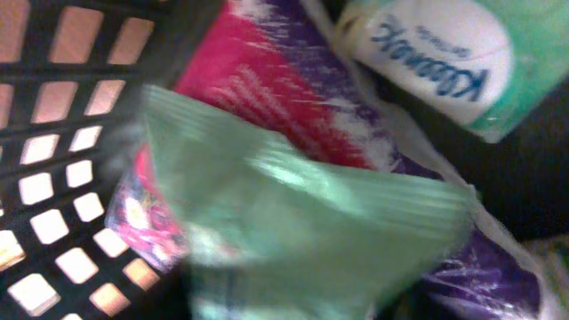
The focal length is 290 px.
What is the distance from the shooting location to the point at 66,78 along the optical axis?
0.386 feet

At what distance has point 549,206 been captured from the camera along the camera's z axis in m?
0.110

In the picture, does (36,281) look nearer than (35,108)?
No

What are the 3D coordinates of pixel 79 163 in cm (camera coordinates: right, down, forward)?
(-12.3, 0.1, 17.1)

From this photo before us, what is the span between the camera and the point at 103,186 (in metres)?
0.191

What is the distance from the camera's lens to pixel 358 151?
0.083 metres

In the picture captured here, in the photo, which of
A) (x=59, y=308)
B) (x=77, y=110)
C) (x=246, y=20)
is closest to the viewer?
(x=246, y=20)

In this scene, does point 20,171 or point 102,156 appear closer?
point 20,171

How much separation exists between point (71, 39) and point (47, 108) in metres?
0.038

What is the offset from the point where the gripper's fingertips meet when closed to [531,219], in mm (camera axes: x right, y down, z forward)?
(99, -10, 18)

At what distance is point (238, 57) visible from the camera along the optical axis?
8.5 cm

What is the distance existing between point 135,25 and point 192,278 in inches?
4.08

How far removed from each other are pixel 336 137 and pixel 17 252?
18.4 cm

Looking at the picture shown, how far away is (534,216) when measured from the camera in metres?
0.113

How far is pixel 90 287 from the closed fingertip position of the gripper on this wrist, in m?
0.145

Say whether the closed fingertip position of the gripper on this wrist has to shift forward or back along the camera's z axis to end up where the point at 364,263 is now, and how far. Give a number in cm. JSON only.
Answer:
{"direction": "back", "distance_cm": 2.5}

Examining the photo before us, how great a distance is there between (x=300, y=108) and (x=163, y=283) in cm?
5.8

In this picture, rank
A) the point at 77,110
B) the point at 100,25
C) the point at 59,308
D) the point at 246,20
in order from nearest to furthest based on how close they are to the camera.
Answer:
the point at 246,20 → the point at 100,25 → the point at 77,110 → the point at 59,308

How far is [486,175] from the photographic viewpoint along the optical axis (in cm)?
11.3

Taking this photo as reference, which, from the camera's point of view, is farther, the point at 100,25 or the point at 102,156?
the point at 102,156

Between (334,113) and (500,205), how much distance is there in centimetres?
8.6

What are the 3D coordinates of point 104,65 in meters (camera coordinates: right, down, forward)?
(-0.079, -0.042, 0.125)

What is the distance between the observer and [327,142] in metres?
0.084

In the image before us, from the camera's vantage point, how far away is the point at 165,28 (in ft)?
0.425

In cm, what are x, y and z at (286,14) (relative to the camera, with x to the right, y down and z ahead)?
(0.0, -4.2, 8.3)

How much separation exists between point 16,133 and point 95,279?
0.322ft

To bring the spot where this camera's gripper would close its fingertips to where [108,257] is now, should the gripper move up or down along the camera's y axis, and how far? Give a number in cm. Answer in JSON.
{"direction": "down", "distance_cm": 2.9}
